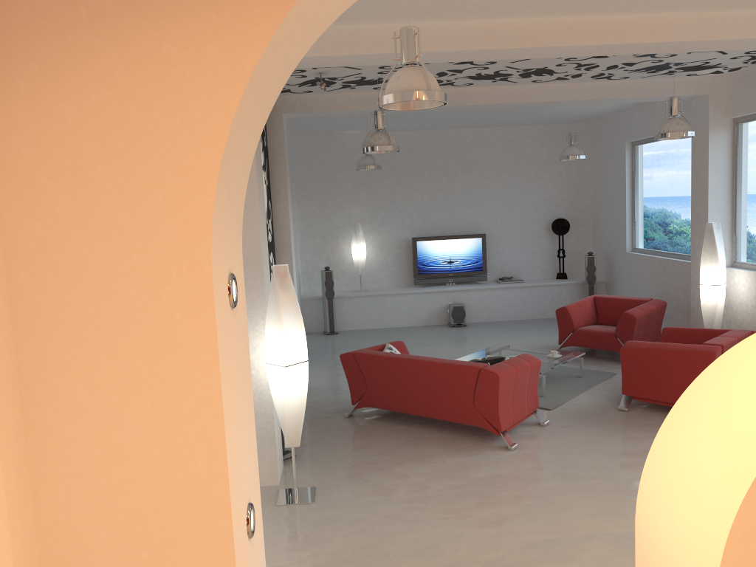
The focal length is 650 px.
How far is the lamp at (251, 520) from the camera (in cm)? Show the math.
Edge pixels: (250, 502), (250, 538)
Actual size ≈ 10.9 cm
Size in pixels = 538 − 502 = 36 px
Depth = focal length × actual size ÷ size in pixels = 650 × 10.9 ÷ 36 = 196.8 cm
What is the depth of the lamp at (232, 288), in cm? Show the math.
Edge pixels: (232, 273), (232, 308)
Actual size ≈ 10.2 cm
Size in pixels = 308 − 273 = 35 px
Depth = focal length × actual size ÷ size in pixels = 650 × 10.2 ÷ 35 = 189.4 cm
